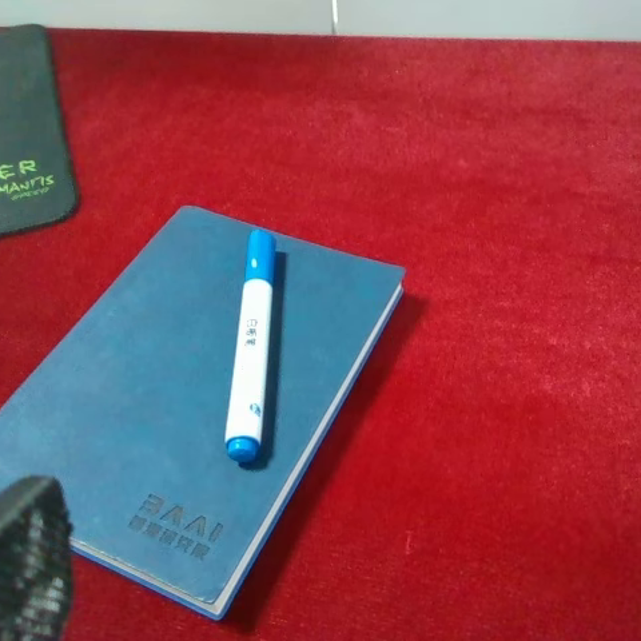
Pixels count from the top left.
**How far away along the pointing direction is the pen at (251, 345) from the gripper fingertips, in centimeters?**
Projected onto the approach axis, the distance from the fingertips to the pen at (251, 345) comes to 27.6 centimeters.

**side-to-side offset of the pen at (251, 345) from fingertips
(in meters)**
The lateral move that lines the hand up with the pen at (251, 345) is 0.053 meters to the left.

